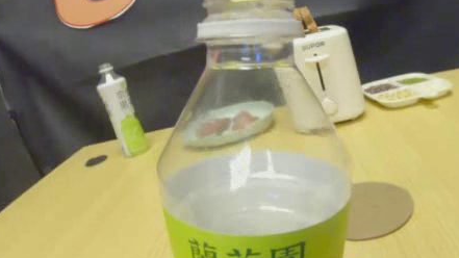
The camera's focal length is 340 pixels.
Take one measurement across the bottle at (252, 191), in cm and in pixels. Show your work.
True size ≈ 5.6 cm
Edge pixels: (164, 205), (349, 176)
Size in the image = √((349 - 164)² + (205 - 176)²) = 187 px
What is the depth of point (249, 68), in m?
0.096
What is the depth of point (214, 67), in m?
0.100
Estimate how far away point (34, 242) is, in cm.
33.6
